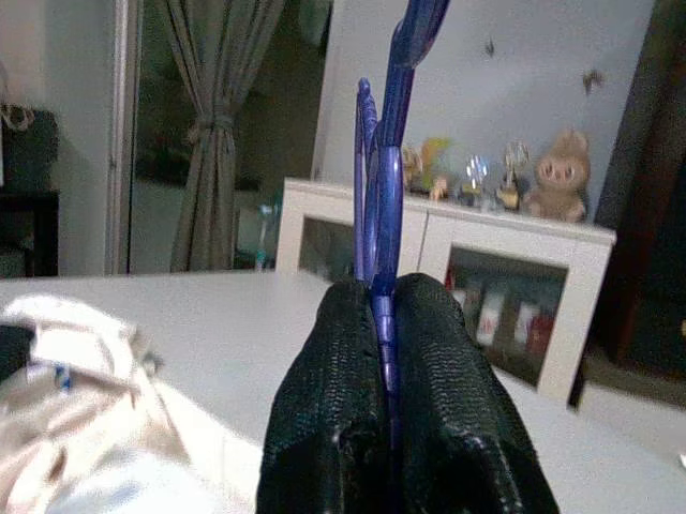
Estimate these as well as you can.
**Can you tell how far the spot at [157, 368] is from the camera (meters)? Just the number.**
0.470

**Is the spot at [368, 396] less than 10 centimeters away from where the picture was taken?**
yes

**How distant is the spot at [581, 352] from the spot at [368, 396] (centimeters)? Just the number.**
105.1

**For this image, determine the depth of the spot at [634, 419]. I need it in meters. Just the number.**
0.927

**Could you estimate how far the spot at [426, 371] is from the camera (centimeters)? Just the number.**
6.4

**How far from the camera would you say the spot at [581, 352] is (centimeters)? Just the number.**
95.0

